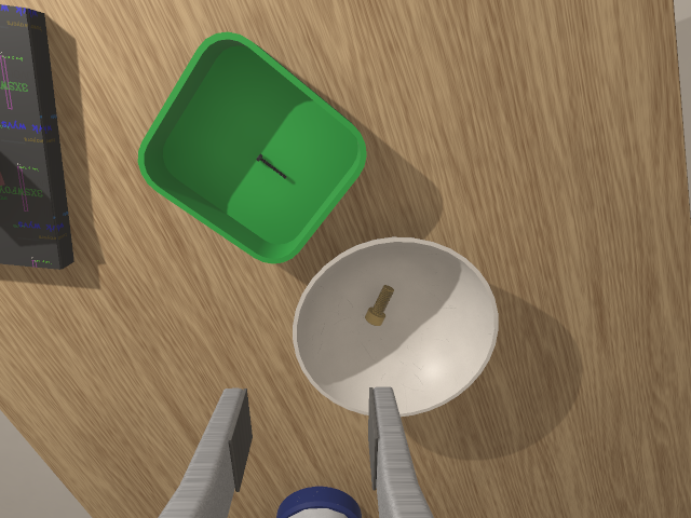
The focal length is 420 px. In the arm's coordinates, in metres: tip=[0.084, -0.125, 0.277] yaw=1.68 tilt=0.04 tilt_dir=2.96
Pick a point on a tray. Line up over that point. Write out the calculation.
Tray: pixel (229, 139)
Spot straight below the gripper: (325, 215)
Gap right in the image: about -0.068 m
Gap up in the image: about 0.057 m
Image right, in the arm's axes = (cos(yaw), sin(yaw)) = (cos(1.68), sin(1.68)) = (-0.109, 0.994)
Image up, in the arm's axes = (-sin(yaw), cos(yaw)) = (-0.994, -0.109)
Move = gap right * image right + gap up * image up = -0.068 * (-0.109, 0.994) + 0.057 * (-0.994, -0.109) = (-0.049, -0.074) m
New position = tip + move = (0.084, -0.125) + (-0.049, -0.074) = (0.035, -0.199) m
Distance to move = sqrt((-0.049)^2 + (-0.074)^2) = 0.089 m
Lined up to begin with (within 0.02 m)? 0.089 >= 0.02, so no
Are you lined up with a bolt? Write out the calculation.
Bolt: pixel (268, 164)
Spot straight below the gripper: (325, 215)
Gap right in the image: about -0.041 m
Gap up in the image: about 0.040 m
Image right, in the arm's axes = (cos(yaw), sin(yaw)) = (cos(1.68), sin(1.68)) = (-0.109, 0.994)
Image up, in the arm's axes = (-sin(yaw), cos(yaw)) = (-0.994, -0.109)
Move = gap right * image right + gap up * image up = -0.041 * (-0.109, 0.994) + 0.040 * (-0.994, -0.109) = (-0.035, -0.045) m
New position = tip + move = (0.084, -0.125) + (-0.035, -0.045) = (0.049, -0.170) m
Distance to move = sqrt((-0.035)^2 + (-0.045)^2) = 0.057 m
Lined up (within 0.02 m)? 0.057 >= 0.02, so no
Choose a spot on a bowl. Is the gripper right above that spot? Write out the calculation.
Bowl: pixel (412, 335)
Spot straight below the gripper: (325, 215)
Gap right in the image: about 0.073 m
Gap up in the image: about -0.107 m
Image right, in the arm's axes = (cos(yaw), sin(yaw)) = (cos(1.68), sin(1.68)) = (-0.109, 0.994)
Image up, in the arm's axes = (-sin(yaw), cos(yaw)) = (-0.994, -0.109)
Move = gap right * image right + gap up * image up = 0.073 * (-0.109, 0.994) + (-0.107) * (-0.994, -0.109) = (0.098, 0.084) m
New position = tip + move = (0.084, -0.125) + (0.098, 0.084) = (0.182, -0.041) m
Distance to move = sqrt(0.098^2 + 0.084^2) = 0.129 m
Lined up (within 0.02 m)? 0.129 >= 0.02, so no
